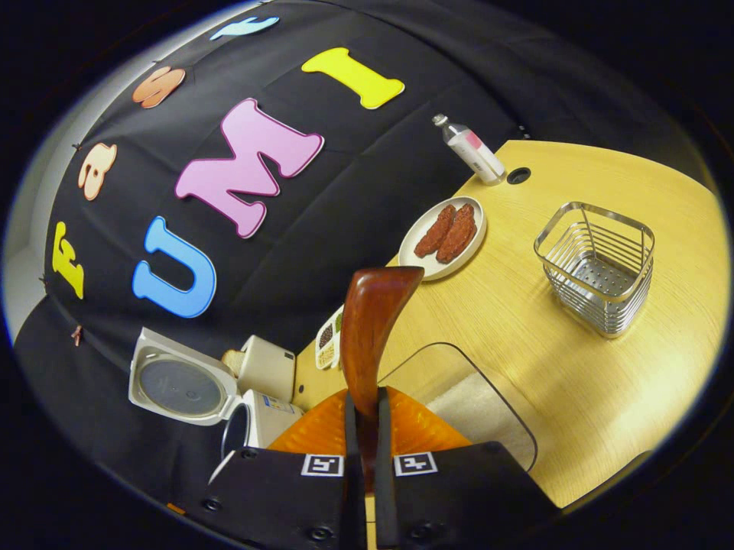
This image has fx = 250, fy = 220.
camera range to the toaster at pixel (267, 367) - 54.9 cm
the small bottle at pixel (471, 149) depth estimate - 35.5 cm
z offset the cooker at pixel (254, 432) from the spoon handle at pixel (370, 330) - 14.6 cm
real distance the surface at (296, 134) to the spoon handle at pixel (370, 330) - 61.2 cm
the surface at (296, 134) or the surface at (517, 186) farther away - the surface at (296, 134)
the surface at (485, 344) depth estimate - 25.8 cm
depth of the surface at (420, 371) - 31.0 cm
